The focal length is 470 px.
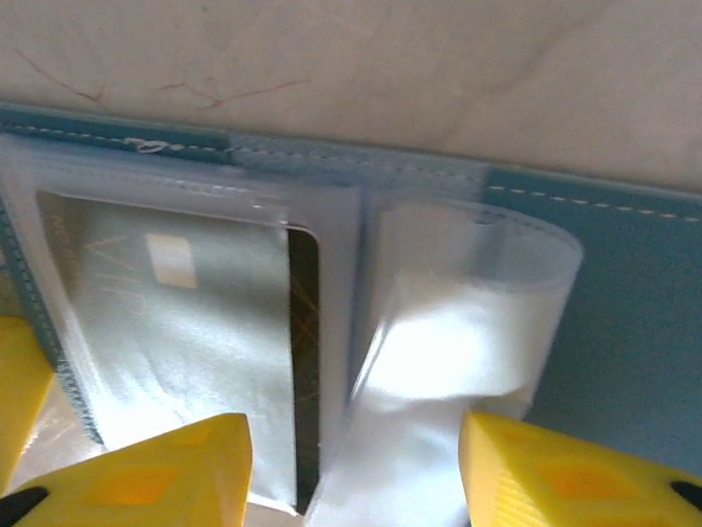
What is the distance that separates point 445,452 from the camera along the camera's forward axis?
99mm

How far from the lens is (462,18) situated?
6.4 cm

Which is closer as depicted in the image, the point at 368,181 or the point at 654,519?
the point at 654,519

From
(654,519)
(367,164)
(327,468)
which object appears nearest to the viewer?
(654,519)

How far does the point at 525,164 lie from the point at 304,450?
83 millimetres

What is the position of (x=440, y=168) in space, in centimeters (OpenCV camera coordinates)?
(1.5, -1.5, 7.6)

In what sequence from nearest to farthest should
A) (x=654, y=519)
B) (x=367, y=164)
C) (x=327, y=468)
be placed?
(x=654, y=519) → (x=367, y=164) → (x=327, y=468)

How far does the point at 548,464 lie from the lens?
0.070 meters

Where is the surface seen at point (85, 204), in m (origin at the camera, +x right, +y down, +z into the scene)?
(-0.052, -0.012, 0.090)

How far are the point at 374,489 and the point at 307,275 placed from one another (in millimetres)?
57

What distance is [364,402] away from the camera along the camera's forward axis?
0.098 meters

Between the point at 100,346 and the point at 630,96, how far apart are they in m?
0.119

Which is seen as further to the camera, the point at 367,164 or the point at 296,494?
the point at 296,494

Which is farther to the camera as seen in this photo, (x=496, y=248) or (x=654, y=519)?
(x=496, y=248)

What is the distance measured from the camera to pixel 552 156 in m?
0.071

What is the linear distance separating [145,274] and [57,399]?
0.079 metres

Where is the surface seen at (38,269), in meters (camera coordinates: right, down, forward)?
(-0.070, 0.001, 0.103)

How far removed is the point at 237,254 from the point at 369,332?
2.9 centimetres

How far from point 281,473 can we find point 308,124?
90 millimetres

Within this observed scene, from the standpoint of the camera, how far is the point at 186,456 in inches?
2.82

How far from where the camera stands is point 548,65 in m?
0.064

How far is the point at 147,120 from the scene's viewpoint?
0.275ft

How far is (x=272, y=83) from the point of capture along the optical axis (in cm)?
7.5
